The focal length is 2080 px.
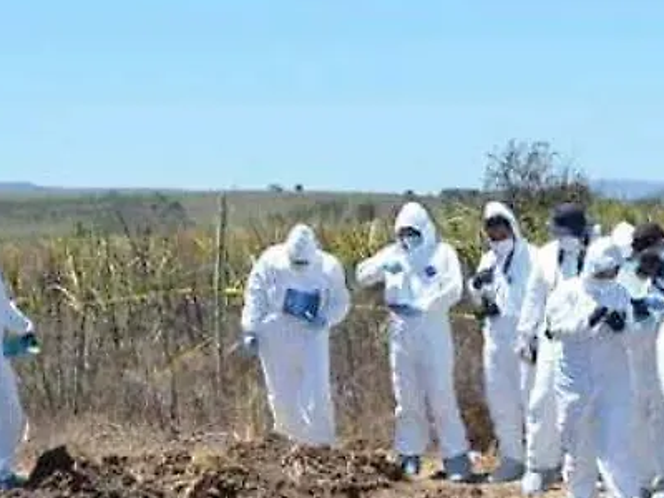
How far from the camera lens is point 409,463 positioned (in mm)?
15308

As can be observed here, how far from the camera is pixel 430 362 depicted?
15.0 m

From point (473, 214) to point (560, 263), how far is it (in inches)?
300

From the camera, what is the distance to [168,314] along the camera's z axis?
823 inches

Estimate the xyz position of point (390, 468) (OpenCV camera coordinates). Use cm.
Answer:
(39, 147, 1389)

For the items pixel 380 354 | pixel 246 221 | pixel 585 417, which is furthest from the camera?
pixel 246 221

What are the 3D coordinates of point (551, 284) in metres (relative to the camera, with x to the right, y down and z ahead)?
(1.43, 0.23, 13.49)

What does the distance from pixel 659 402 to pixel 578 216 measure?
4.43 ft

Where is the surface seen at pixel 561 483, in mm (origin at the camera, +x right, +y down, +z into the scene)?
(1592, 1627, 14362)

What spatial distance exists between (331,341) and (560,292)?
25.8ft

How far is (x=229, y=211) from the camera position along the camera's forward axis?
2307cm

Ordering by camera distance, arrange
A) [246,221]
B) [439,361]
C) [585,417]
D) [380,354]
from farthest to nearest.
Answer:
[246,221] → [380,354] → [439,361] → [585,417]

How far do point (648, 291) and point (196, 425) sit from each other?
6.28m

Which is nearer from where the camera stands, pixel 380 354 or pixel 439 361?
pixel 439 361

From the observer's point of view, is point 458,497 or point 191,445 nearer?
point 458,497

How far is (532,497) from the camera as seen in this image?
45.5 ft

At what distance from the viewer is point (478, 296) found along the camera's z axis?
14.7m

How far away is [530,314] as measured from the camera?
13.7 meters

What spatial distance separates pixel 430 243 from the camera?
14998 millimetres

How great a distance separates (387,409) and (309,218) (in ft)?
30.7

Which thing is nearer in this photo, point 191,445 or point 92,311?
point 191,445

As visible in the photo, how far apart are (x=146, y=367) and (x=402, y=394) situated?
528 cm

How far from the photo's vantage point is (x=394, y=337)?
1503 cm
